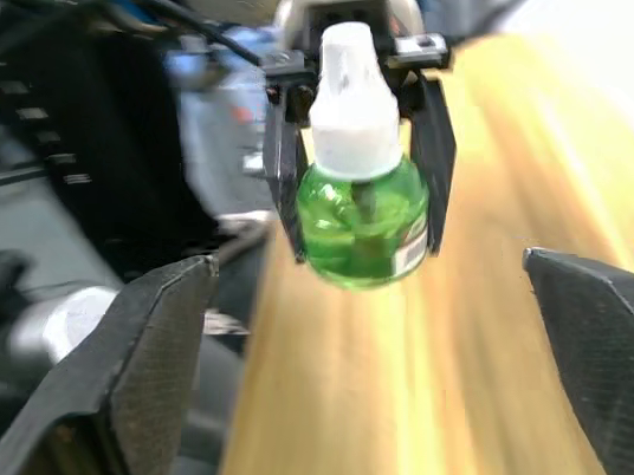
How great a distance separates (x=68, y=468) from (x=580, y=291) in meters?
0.083

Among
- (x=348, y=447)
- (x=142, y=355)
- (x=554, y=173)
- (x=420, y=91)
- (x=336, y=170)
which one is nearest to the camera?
(x=142, y=355)

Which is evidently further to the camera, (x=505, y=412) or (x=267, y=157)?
(x=505, y=412)

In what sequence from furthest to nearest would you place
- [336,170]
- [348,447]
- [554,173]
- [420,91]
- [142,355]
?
[554,173] > [348,447] > [420,91] > [336,170] > [142,355]

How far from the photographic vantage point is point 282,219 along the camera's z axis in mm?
158

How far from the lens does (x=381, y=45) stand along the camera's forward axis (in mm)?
181

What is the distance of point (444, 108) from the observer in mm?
172

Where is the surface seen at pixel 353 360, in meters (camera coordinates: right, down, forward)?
(0.022, 0.073, 0.276)

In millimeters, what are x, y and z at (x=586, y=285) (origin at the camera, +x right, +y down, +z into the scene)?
(47, 8, 79)

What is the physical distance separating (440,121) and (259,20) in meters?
0.160

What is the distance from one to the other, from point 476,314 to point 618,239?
0.358ft

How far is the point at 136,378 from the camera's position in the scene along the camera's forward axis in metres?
0.066

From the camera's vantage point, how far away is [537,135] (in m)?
0.387

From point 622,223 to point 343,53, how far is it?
0.887 ft

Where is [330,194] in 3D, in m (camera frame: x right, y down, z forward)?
(0.004, -0.013, 0.136)

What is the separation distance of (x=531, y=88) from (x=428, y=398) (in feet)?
1.133

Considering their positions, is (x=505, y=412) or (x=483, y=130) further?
(x=483, y=130)

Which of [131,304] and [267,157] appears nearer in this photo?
[131,304]

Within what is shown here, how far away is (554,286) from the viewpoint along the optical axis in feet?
0.296

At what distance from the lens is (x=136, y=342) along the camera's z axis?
0.222 feet

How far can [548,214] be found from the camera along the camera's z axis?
1.044ft

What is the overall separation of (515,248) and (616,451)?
0.250 m

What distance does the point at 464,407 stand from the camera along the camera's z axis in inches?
9.38
